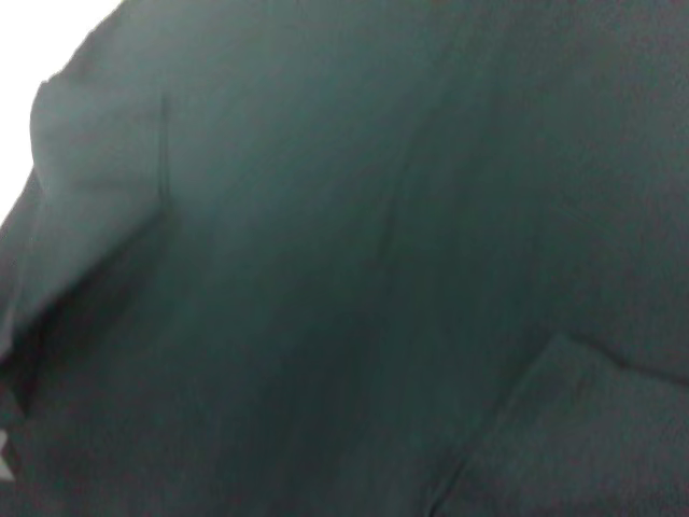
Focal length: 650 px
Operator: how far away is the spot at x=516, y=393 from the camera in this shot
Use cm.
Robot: about 28.4 cm
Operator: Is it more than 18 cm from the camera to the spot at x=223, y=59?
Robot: yes
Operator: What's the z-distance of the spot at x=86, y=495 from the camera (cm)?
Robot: about 33.1 cm
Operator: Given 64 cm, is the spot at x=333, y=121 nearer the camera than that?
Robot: yes
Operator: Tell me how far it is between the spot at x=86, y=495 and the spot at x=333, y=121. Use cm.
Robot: about 23.7 cm
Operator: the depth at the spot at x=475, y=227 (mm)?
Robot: about 321 mm
